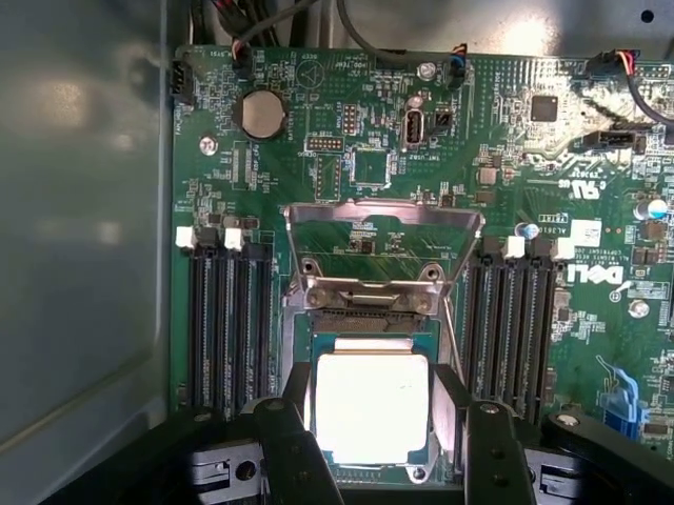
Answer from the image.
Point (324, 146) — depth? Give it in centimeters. about 18.2 centimeters
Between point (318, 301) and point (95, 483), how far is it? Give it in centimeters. about 11.4 centimeters
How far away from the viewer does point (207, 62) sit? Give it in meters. about 0.181 meters
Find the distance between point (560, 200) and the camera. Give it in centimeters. about 18.0 centimeters
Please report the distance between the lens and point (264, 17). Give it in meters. about 0.186 meters
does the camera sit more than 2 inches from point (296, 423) yes
